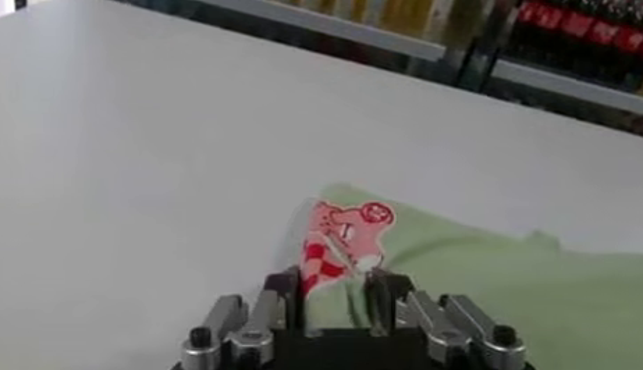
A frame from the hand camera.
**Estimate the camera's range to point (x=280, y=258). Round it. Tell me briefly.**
Seen from the camera, point (x=280, y=258) lies at a depth of 26 centimetres.

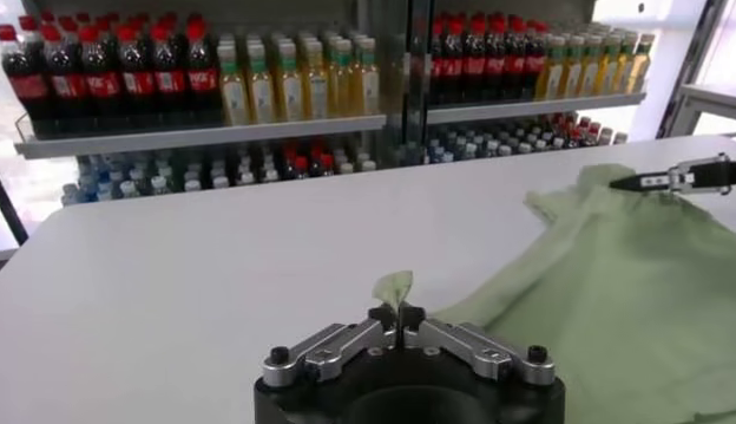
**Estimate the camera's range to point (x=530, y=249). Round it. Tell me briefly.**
Seen from the camera, point (x=530, y=249) lies at a depth of 43 centimetres.

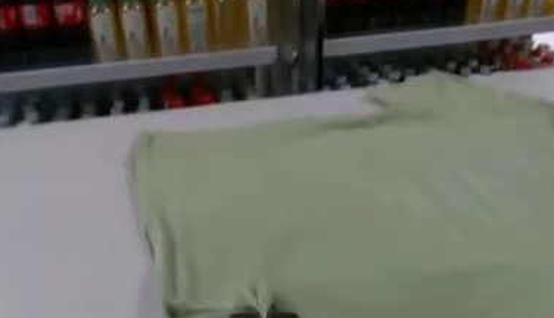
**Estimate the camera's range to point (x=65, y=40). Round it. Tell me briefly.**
Seen from the camera, point (x=65, y=40) lies at a depth of 111 centimetres.

